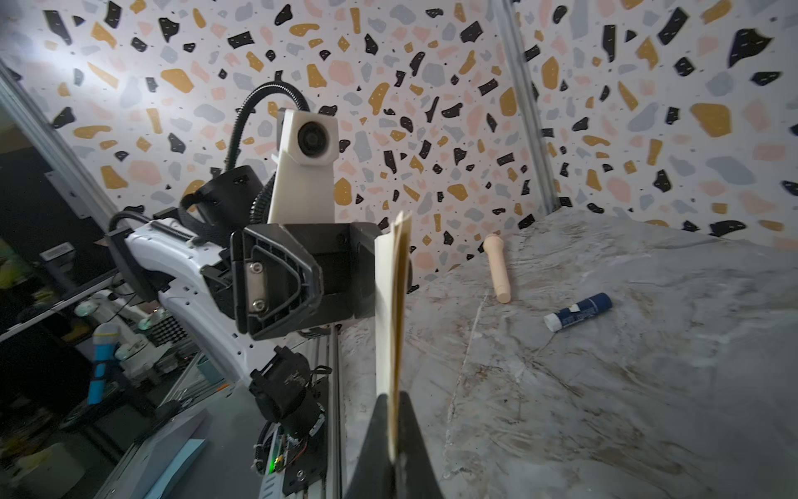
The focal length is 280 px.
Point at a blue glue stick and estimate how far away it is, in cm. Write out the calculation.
Position in the image: (597, 304)
Opposite edges: (546, 325), (609, 299)
Size in pixels = sqrt((609 - 546)^2 + (325 - 299)^2) = 68 px
True size: about 10.2 cm
Distance from the camera = focal length * true size / size in pixels = 280 * 10.2 / 68 = 42.0 cm
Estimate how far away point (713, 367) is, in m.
0.32
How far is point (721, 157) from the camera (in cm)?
44.6
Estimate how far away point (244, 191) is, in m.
0.25
